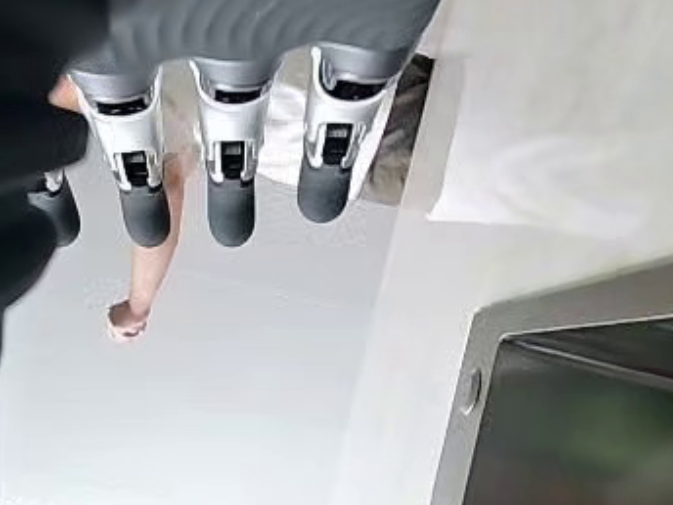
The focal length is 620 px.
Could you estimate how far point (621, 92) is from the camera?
391 mm

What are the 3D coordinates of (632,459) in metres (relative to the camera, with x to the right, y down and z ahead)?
(0.190, 0.138, 0.444)

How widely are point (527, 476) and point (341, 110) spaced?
14.38 inches

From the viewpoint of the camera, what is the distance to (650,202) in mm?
322

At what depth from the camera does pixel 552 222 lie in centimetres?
45.4

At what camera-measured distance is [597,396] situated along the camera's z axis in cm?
44.7

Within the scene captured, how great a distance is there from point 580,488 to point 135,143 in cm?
40.8

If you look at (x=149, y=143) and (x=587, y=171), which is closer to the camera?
(x=149, y=143)

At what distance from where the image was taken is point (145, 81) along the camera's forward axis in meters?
0.113

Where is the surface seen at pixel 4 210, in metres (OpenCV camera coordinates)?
(-0.034, -0.005, 0.059)

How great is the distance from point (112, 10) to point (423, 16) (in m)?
0.056

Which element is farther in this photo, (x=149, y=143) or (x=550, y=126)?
(x=550, y=126)

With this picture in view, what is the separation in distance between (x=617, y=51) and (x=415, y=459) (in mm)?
426

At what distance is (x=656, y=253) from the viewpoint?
0.303 metres

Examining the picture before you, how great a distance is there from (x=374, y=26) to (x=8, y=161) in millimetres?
67

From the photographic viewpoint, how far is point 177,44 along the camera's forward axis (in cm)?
9.3

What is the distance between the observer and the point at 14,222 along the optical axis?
0.199 ft

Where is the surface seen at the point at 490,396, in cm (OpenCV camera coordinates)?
(10.3, 10.2, 45.3)

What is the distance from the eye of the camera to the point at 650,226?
31.6 cm

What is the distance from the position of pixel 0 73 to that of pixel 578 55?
48.3 cm
